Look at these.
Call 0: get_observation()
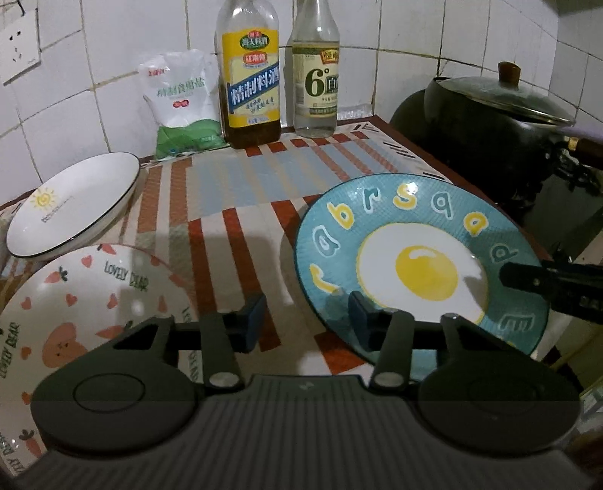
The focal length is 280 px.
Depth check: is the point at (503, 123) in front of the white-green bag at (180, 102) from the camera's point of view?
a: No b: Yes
b
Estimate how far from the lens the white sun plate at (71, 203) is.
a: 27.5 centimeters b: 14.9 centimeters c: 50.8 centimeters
a
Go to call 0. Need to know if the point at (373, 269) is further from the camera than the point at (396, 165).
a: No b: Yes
a
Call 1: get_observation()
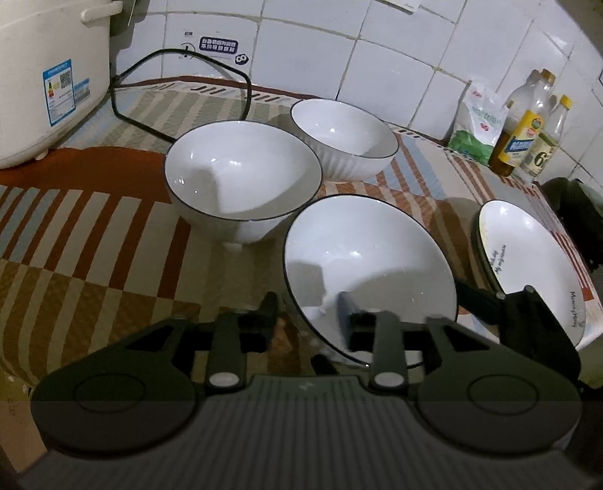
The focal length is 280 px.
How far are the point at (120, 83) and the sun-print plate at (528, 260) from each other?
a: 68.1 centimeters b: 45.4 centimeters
a
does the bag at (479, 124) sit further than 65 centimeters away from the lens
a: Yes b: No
b
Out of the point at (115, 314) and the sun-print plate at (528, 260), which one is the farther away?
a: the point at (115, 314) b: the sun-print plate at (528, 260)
b
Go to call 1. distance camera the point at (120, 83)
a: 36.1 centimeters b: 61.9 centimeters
a
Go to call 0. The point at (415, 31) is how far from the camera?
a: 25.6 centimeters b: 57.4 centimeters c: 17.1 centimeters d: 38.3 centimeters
d
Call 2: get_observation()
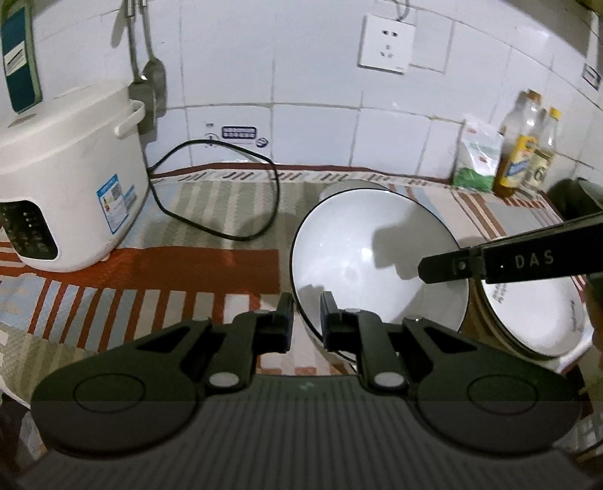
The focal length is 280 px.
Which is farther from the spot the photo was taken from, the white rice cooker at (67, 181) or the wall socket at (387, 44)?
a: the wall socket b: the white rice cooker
a
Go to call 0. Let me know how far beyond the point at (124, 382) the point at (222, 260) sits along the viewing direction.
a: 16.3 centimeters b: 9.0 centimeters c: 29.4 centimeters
a
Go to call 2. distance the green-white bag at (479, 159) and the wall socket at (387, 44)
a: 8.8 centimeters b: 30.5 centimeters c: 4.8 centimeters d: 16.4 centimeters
b
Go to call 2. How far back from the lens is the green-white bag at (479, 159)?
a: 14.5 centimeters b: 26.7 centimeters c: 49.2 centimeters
c
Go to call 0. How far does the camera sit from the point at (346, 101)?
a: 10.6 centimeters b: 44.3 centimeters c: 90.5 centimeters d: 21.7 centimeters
b
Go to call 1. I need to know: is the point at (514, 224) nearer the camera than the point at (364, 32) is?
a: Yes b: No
a
